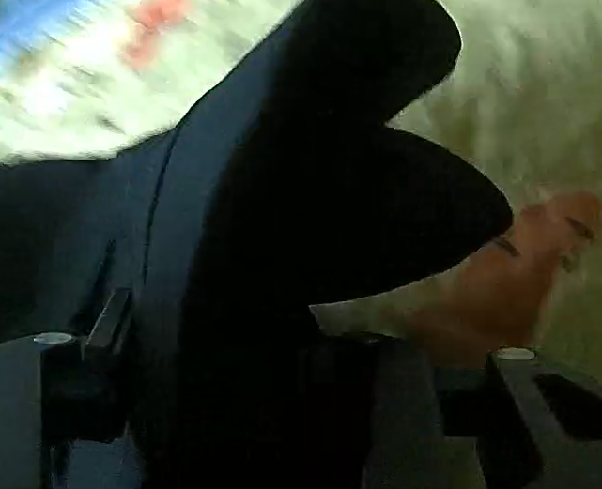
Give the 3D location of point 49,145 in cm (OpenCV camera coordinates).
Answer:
(-20.7, -7.9, 54.8)

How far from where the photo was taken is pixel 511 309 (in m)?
0.191

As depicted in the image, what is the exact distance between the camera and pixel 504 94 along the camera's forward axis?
249mm

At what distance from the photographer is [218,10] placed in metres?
0.511

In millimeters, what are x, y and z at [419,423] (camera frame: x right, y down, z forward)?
(14, 20, 77)

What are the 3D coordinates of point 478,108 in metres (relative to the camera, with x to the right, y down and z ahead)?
(0.067, -0.049, 0.255)

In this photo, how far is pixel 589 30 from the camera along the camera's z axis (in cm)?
23.8

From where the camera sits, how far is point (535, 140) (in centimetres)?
22.6

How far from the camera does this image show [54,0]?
1.206m

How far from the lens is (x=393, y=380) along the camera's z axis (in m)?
0.087

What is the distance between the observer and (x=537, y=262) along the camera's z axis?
19.5cm

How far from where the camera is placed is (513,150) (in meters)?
0.229
